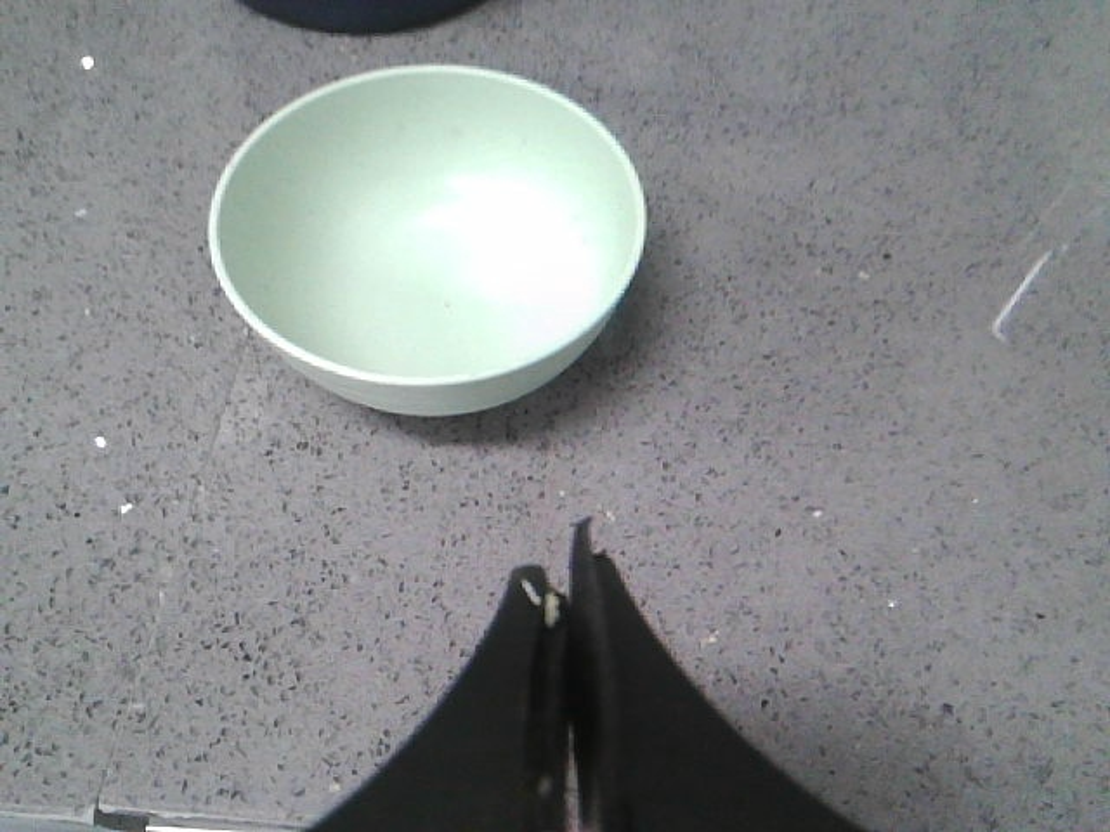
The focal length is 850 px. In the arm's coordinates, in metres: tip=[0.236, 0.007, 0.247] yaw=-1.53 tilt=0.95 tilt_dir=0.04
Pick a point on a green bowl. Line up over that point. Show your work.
Green bowl: at (425, 229)
Spot straight below the gripper: (568, 797)
Error right in the picture ~ -0.052 m
Error up in the picture ~ 0.198 m
Picture right, in the arm's axes = (cos(yaw), sin(yaw)) = (cos(-1.53), sin(-1.53)) = (0.041, -0.999)
Picture up, in the arm's axes = (-sin(yaw), cos(yaw)) = (0.999, 0.041)
Move = error right * picture right + error up * picture up = -0.052 * (0.041, -0.999) + 0.198 * (0.999, 0.041) = (0.196, 0.060) m
New position = tip + move = (0.236, 0.007) + (0.196, 0.060) = (0.432, 0.067) m
Distance to move = sqrt(0.196**2 + 0.060**2) = 0.205 m
Lined up to begin with (within 0.02 m)? 0.205 >= 0.02, so no
